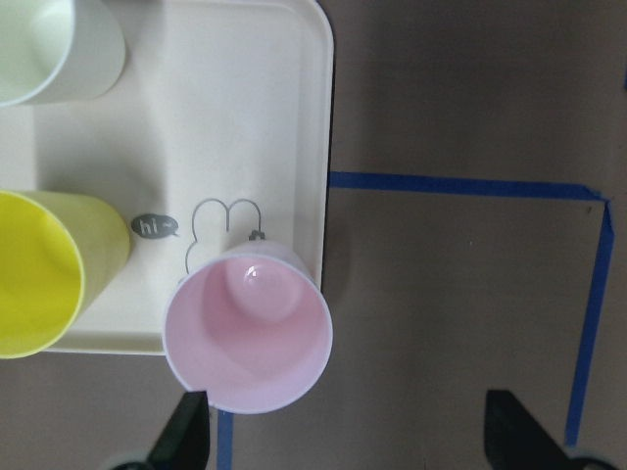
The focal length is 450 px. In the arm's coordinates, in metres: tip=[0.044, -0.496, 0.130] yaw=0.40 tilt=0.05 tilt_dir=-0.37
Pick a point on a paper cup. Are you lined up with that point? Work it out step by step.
Paper cup: pixel (42, 271)
Where the gripper would land: (329, 296)
Error right in the image: about -0.167 m
Error up in the image: about 0.025 m
Image right, in the arm's axes = (cos(yaw), sin(yaw)) = (cos(0.40), sin(0.40)) = (0.921, 0.389)
Image up, in the arm's axes = (-sin(yaw), cos(yaw)) = (-0.389, 0.921)
Move = error right * image right + error up * image up = -0.167 * (0.921, 0.389) + 0.025 * (-0.389, 0.921) = (-0.164, -0.042) m
Goal = tip + move = (0.044, -0.496) + (-0.164, -0.042) = (-0.120, -0.538) m
Length of the move = sqrt((-0.164)^2 + (-0.042)^2) = 0.169 m
Lined up (within 0.02 m)? 0.169 >= 0.02, so no
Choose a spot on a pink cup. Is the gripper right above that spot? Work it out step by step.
Pink cup: pixel (249, 328)
Where the gripper would land: (329, 296)
Error right in the image: about -0.050 m
Error up in the image: about -0.017 m
Image right, in the arm's axes = (cos(yaw), sin(yaw)) = (cos(0.40), sin(0.40)) = (0.921, 0.389)
Image up, in the arm's axes = (-sin(yaw), cos(yaw)) = (-0.389, 0.921)
Move = error right * image right + error up * image up = -0.050 * (0.921, 0.389) + (-0.017) * (-0.389, 0.921) = (-0.039, -0.035) m
Goal = tip + move = (0.044, -0.496) + (-0.039, -0.035) = (0.005, -0.531) m
Length of the move = sqrt((-0.039)^2 + (-0.035)^2) = 0.052 m
Lined up (within 0.02 m)? 0.052 >= 0.02, so no
